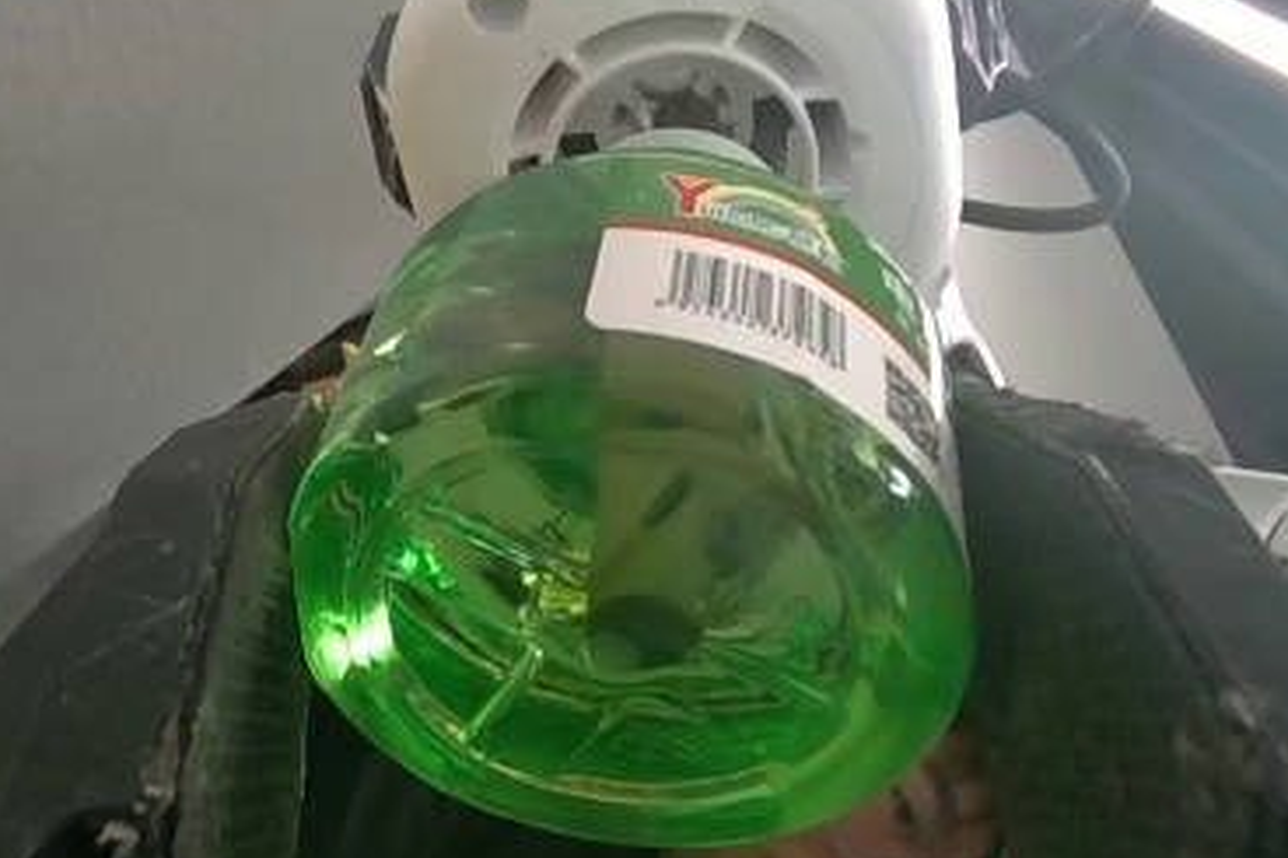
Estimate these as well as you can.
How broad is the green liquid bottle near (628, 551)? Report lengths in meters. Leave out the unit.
0.041
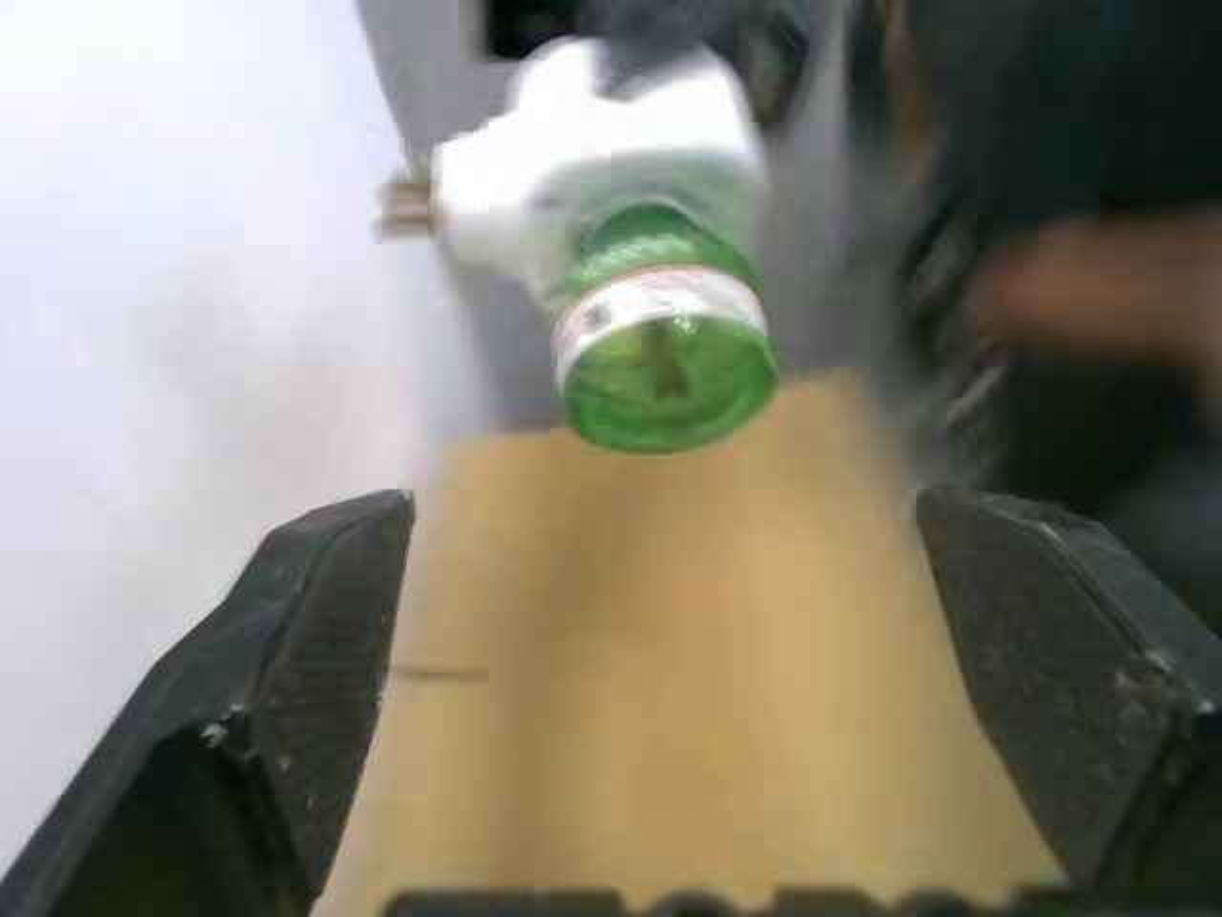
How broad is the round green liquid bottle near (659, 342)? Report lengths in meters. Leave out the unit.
0.037
